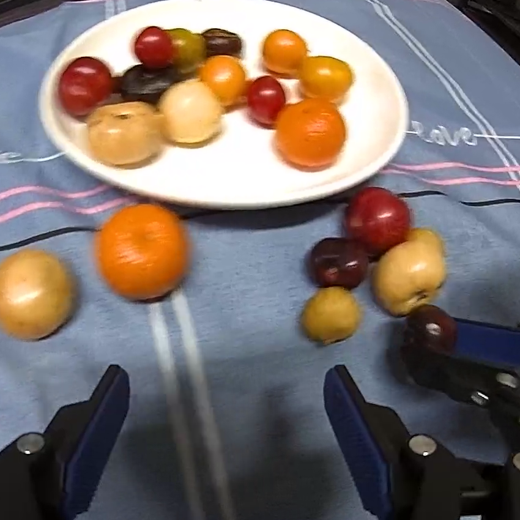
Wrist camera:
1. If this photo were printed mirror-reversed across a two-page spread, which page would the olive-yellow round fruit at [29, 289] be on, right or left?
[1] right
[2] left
[1]
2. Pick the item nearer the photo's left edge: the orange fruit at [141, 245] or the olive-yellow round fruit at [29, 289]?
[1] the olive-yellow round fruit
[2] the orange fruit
[1]
